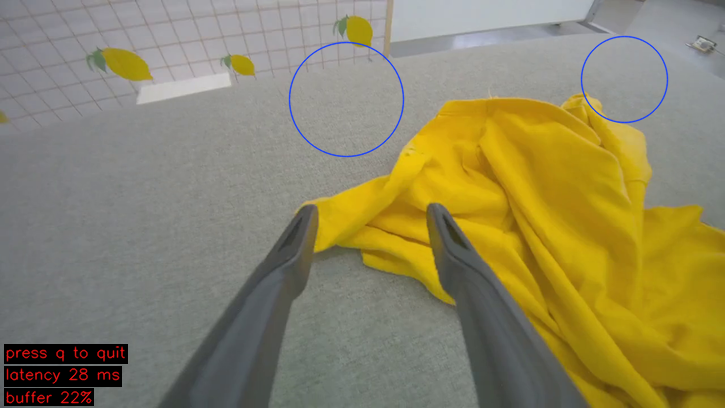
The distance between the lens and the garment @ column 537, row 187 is 16.9 cm.
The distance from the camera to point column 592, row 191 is 15.1 cm.
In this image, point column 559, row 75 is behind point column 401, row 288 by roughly 17.7 cm.
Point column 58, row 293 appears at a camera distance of 14.9 cm.
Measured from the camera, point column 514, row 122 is 18.1 cm away.
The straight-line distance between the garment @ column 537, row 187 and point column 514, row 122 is 4.5 cm.
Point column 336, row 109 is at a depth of 26.7 cm.
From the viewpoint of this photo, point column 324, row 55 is 74.3 cm away.
